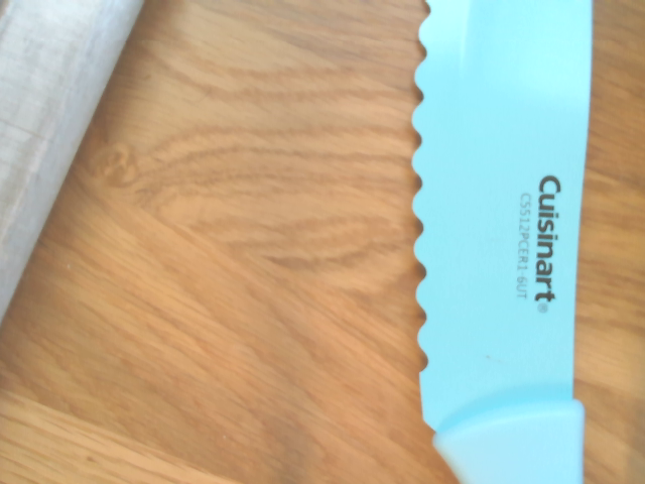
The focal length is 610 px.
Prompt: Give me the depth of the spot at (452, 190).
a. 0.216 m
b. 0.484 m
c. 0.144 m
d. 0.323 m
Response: c

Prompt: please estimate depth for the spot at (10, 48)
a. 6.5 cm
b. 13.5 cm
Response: b

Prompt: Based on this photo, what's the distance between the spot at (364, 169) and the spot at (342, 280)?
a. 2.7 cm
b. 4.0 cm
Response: a

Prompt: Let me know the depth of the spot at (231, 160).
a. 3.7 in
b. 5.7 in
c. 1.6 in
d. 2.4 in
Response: b

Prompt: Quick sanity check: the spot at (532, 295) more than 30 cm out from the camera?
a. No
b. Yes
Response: a

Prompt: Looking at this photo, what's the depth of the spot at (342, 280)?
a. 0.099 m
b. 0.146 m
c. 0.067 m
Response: b

